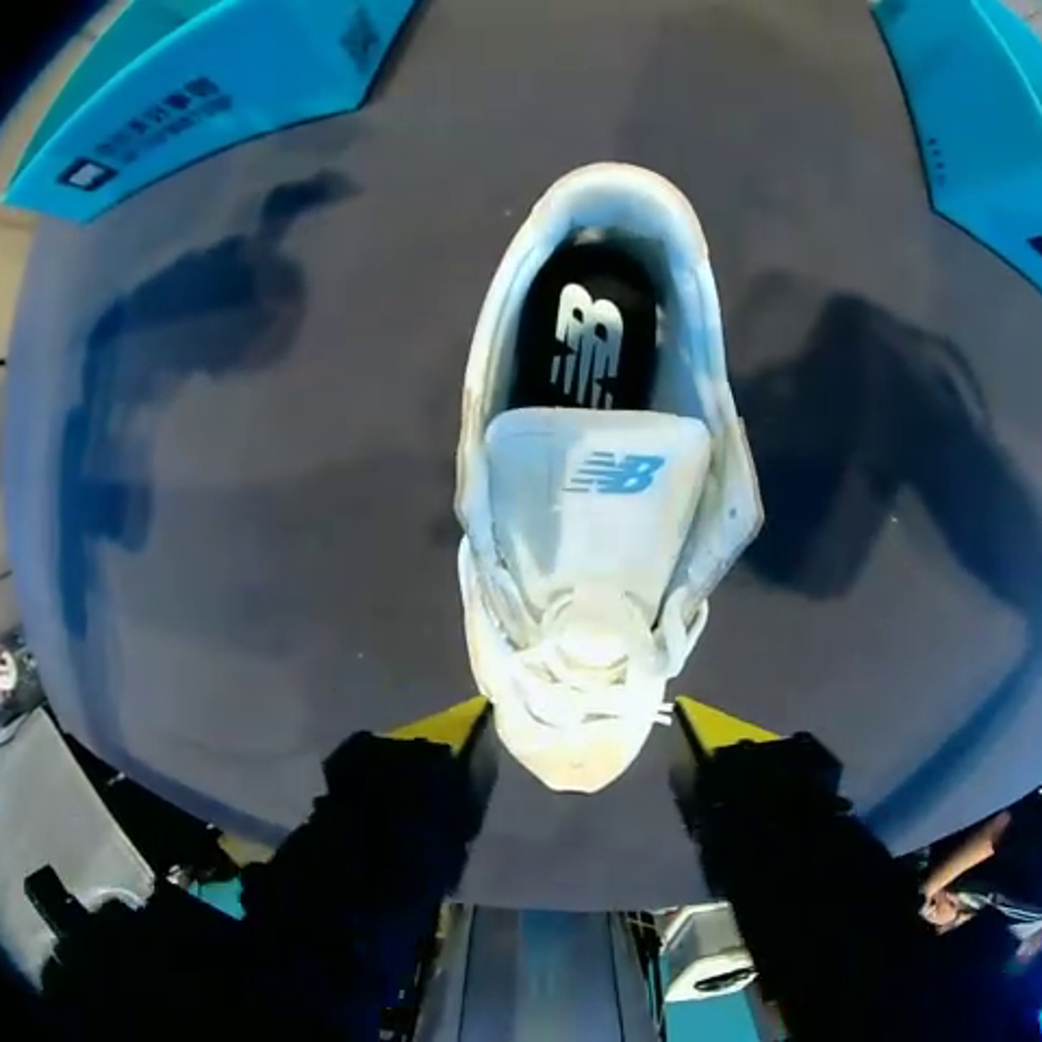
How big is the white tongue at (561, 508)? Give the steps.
Actual span ≈ 6.1 cm
Endpoints: (492, 503), (691, 519)
Span in the image = √((691 − 492)² + (519 − 503)²) = 200 px
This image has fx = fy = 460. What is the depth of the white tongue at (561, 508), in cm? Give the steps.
Depth = focal length × actual span / span in the image = 460 × 6.1 / 200 = 14.0 cm
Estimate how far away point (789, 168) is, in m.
0.197
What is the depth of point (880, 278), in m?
0.215
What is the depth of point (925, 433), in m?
0.241
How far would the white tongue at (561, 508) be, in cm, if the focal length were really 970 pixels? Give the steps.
Depth = focal length × actual span / span in the image = 970 × 6.1 / 200 = 29.6 cm
